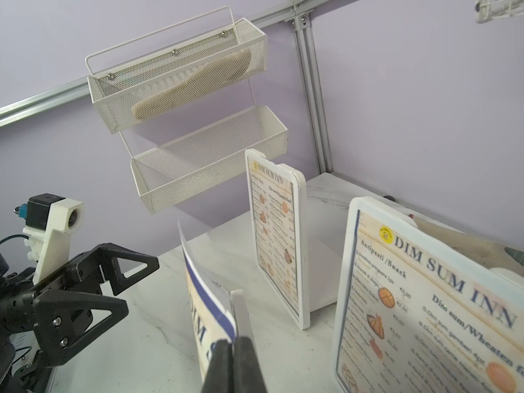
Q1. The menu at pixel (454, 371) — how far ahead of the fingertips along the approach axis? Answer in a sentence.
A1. The axial distance from the jaws to the menu at pixel (454, 371) is 0.045 m.

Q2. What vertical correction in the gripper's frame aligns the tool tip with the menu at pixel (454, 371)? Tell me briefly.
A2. It's 0.078 m down in the gripper's frame.

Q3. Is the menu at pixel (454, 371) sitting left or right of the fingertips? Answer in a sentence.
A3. Relative to the end effector, the menu at pixel (454, 371) falls on the right.

